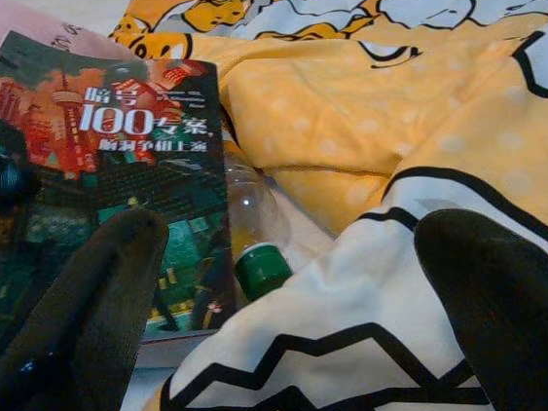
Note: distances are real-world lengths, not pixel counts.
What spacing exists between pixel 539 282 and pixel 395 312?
8.5 cm

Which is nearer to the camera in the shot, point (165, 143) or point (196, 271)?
point (196, 271)

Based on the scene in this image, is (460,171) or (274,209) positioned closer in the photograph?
(460,171)

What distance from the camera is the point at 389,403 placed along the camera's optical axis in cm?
14.1

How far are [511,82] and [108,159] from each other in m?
0.22

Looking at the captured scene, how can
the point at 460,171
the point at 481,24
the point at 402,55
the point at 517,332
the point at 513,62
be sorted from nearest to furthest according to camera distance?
1. the point at 517,332
2. the point at 460,171
3. the point at 513,62
4. the point at 402,55
5. the point at 481,24

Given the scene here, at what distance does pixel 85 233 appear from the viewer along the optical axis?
0.618ft

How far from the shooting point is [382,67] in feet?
1.06

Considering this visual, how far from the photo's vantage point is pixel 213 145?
24.6cm

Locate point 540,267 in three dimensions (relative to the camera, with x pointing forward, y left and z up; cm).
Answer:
(7.0, -4.6, -1.1)

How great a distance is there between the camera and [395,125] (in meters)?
0.22

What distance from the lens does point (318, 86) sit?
283mm

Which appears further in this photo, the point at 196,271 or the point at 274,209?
the point at 274,209

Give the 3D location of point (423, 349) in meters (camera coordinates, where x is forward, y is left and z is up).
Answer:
(0.142, -0.052, -0.050)

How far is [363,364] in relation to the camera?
0.14 metres

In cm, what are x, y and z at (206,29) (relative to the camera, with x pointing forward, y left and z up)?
(52.5, 9.1, 23.6)

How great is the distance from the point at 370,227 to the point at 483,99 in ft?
0.31

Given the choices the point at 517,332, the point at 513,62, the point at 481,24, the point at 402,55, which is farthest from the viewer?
the point at 481,24

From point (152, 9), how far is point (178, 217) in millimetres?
540

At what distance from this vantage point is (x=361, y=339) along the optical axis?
147 mm

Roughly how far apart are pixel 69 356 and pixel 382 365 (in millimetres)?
115

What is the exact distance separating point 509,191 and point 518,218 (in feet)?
0.04

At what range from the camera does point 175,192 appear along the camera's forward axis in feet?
0.71
